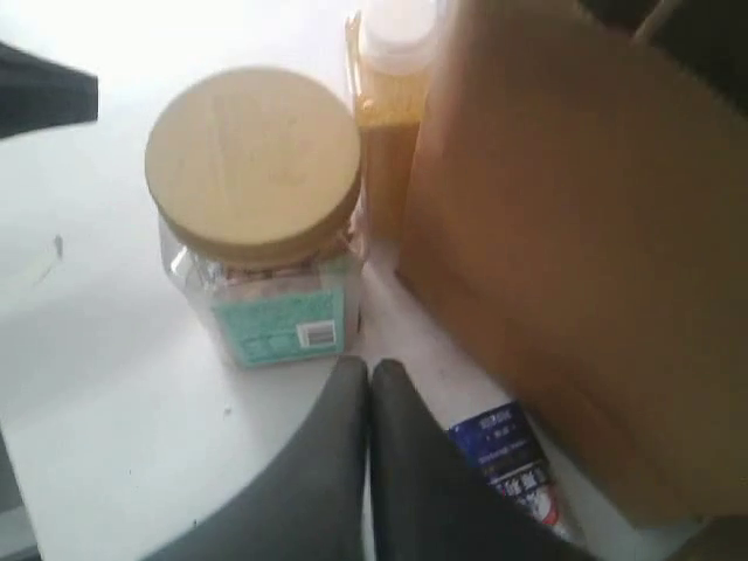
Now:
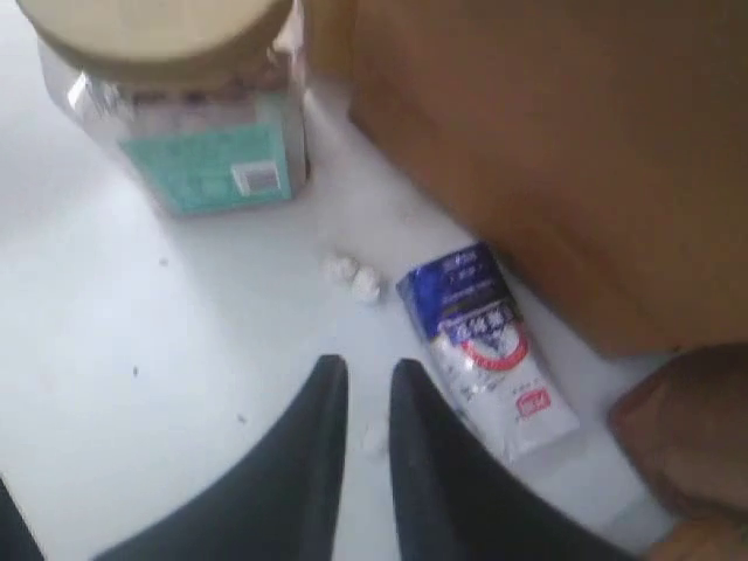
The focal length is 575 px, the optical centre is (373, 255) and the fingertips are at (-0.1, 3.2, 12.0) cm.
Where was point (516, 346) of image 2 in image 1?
[547, 512]
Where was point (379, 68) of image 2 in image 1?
[429, 242]
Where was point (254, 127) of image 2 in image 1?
[320, 293]
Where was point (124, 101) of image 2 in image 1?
[221, 274]
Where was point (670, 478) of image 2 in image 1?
out of view
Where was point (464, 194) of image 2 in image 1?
[498, 355]
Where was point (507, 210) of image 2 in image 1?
[537, 374]
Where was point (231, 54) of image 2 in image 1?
[309, 237]
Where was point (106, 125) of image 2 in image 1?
[205, 293]
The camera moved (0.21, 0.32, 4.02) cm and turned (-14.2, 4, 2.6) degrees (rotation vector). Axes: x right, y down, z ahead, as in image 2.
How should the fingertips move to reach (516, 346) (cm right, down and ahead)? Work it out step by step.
Match in image 1: (547, 512)
Lens distortion: small
With the camera's turn undone = (547, 512) rotated by (14.2, -4, -2.6) degrees = (501, 346)
Shift in x = 501 − 516 = -15 px
Pixels from centre = 501 − 373 = 128 px
Depth = (focal length × move right − pixels from centre × move ahead) ÷ shift = (575 × 0.21 − 128 × 4.02) ÷ (-15) = (120.75 − 514.56) ÷ (-15) = -393.81 ÷ (-15) = 26.3 cm
Right of the camera = (x − centre x) × depth ÷ focal length = (516 − 373) × 26.3 ÷ 575 = 6.5 cm
Down from the camera = (y − centre y) × depth ÷ focal length = (346 − 255) × 26.3 ÷ 575 = 4.2 cm
Offset = (right, down, depth) − fingertips = (6.5, 4.2, 26.3) − (-0.1, 3.2, 12.0) = (6.6, 1.0, 14.3) cm
Would closing now pinch that exact spot? no
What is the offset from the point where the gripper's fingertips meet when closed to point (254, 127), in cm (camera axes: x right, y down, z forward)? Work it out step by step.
Match in image 1: (320, 293)
Lens distortion: small
With the camera's turn undone = (320, 293) rotated by (14.2, -4, -2.6) degrees = (276, 152)
Shift in y = 152 − 127 = 25 px
Pixels from centre = 152 − 255 = -103 px
Depth = (focal length × move down − pixels from centre × move ahead) ÷ shift = (575 × 0.32 − (-103) × 4.02) ÷ 25 = (184 − (-414.06)) ÷ 25 = 598.06 ÷ 25 = 23.9 cm
Right of the camera = (x − centre x) × depth ÷ focal length = (254 − 373) × 23.9 ÷ 575 = -4.9 cm
Down from the camera = (y − centre y) × depth ÷ focal length = (127 − 255) × 23.9 ÷ 575 = -5.3 cm
Offset = (right, down, depth) − fingertips = (-4.9, -5.3, 23.9) − (-0.1, 3.2, 12.0) = (-4.8, -8.5, 11.9) cm
Would closing now pinch that exact spot? no
